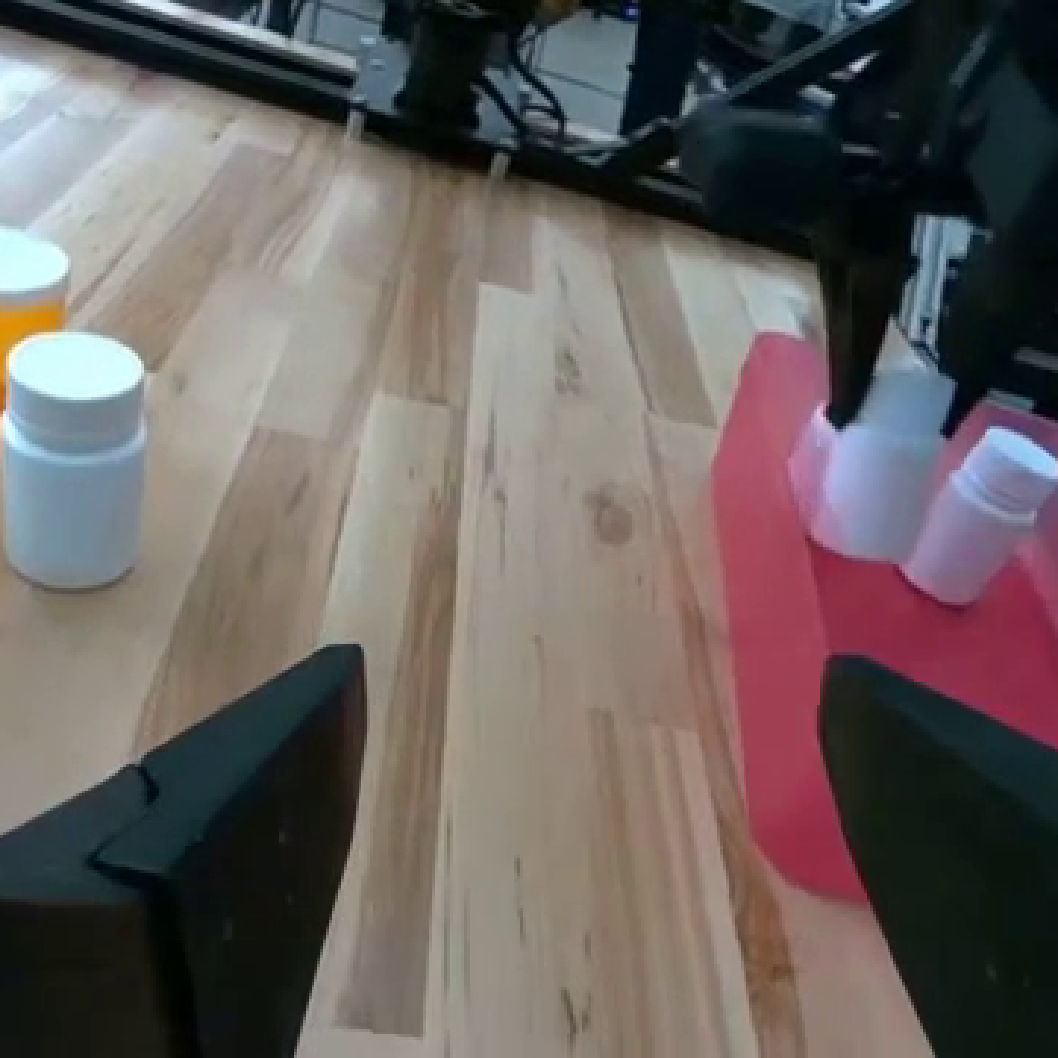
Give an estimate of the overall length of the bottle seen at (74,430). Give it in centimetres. around 7.8 cm
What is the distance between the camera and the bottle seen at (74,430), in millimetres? around 263 mm
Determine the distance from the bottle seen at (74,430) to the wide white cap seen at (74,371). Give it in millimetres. around 17 mm
